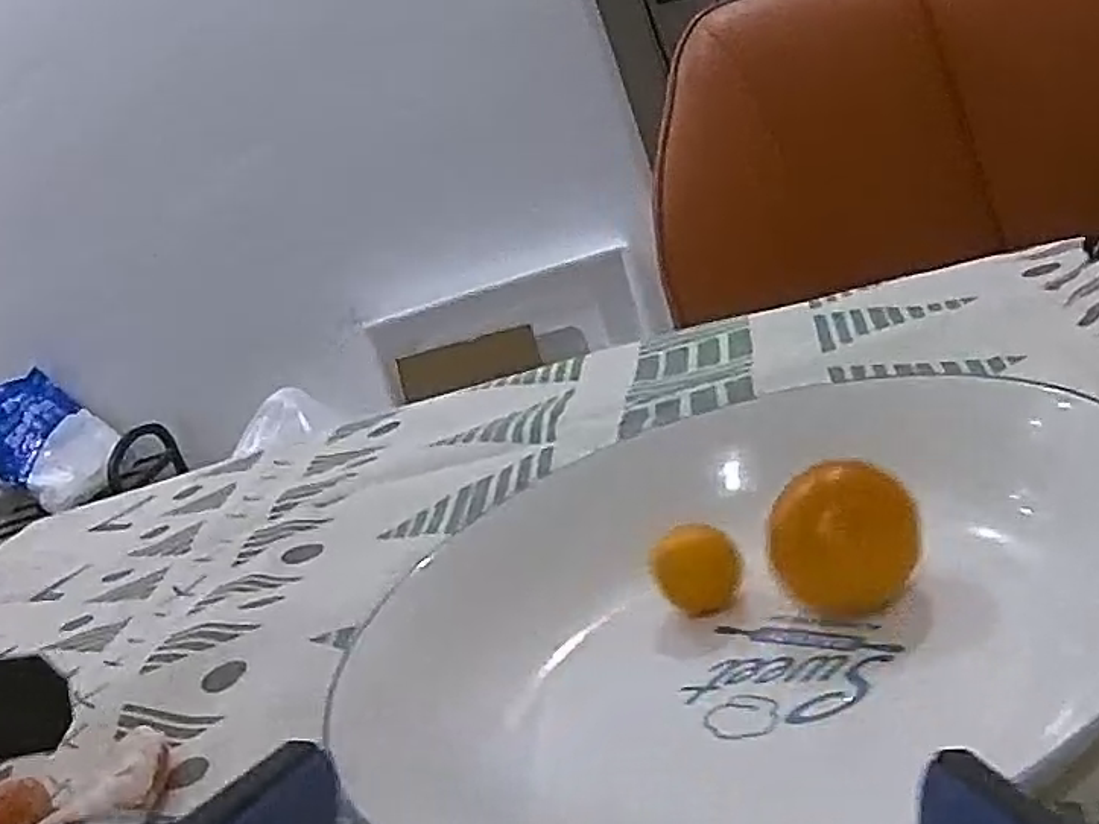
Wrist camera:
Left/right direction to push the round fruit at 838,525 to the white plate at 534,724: left.
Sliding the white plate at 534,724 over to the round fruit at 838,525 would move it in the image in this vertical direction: up.
